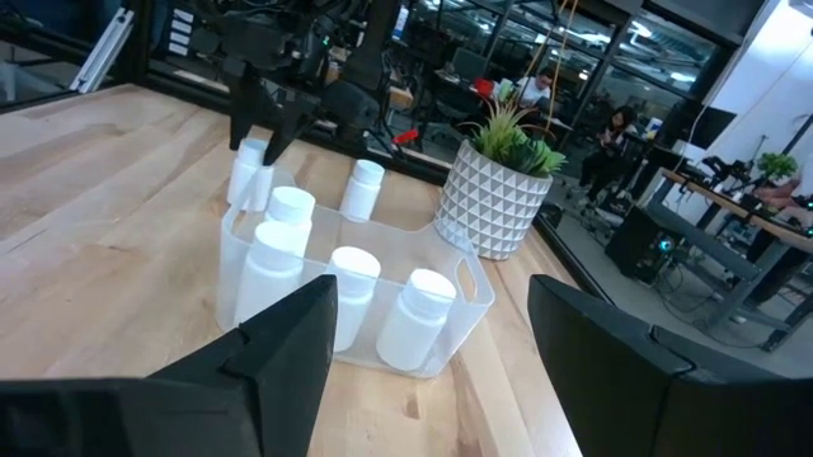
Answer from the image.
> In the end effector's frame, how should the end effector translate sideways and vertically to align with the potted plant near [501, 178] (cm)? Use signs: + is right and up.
(10.9, -6.6)
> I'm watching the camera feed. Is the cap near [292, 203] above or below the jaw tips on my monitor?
above
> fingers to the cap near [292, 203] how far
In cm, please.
20.1
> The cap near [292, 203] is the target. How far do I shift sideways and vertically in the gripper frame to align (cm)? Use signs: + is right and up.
(-8.7, -3.0)
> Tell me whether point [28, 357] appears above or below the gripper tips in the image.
below
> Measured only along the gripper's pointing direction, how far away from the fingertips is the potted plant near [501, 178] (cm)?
40.2
